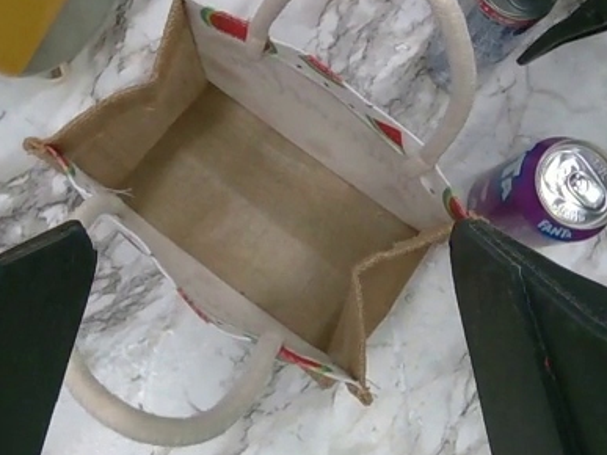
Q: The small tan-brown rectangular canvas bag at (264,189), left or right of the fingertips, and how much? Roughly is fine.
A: 2 cm to the left, approximately.
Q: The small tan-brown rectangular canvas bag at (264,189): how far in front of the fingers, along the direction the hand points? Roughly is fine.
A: 20 cm or so.
